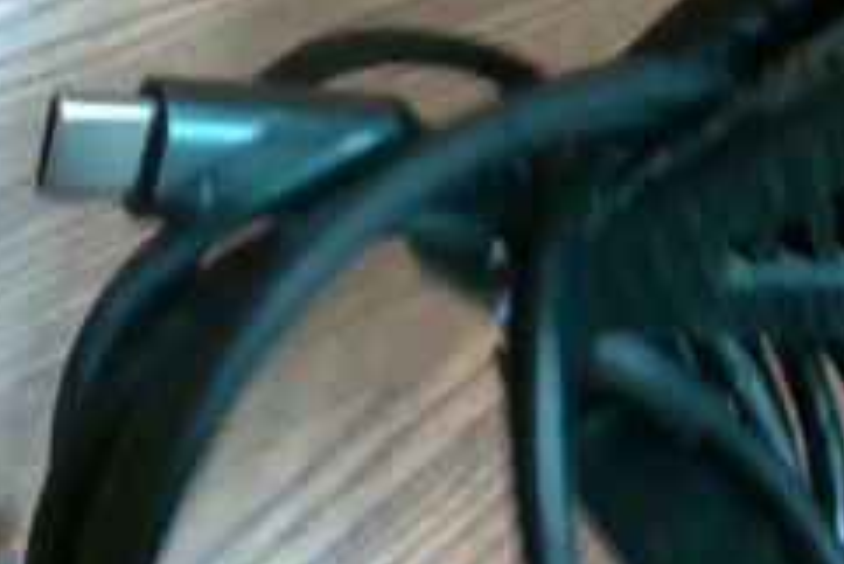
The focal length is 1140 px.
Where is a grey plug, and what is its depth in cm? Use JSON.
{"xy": [183, 141], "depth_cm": 10.0}
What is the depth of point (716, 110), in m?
0.096
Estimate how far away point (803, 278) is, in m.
0.101
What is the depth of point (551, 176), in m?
0.104
